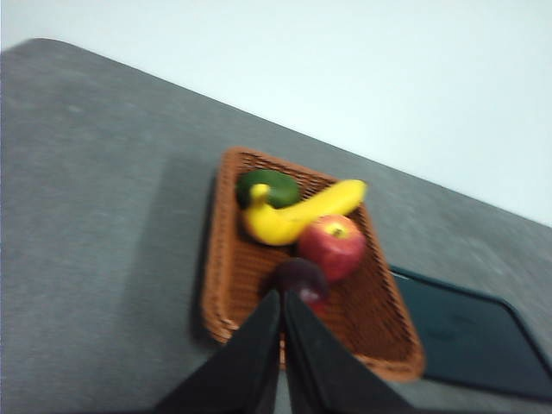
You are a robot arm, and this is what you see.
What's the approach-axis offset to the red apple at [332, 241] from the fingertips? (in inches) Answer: About 10.0 in.
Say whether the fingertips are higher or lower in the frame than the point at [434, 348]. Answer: Higher.
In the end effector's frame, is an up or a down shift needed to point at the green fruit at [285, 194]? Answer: Down.
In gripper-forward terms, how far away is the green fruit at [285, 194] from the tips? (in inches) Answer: About 13.2 in.
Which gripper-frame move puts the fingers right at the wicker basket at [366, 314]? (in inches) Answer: Right by 3.3 in, down by 6.6 in and forward by 9.0 in.
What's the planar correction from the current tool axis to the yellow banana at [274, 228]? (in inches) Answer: Left by 0.4 in and down by 3.6 in.
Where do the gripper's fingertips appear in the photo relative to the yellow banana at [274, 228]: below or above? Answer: Below.
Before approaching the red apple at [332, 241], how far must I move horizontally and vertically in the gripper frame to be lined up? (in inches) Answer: Right by 1.9 in and down by 3.9 in.
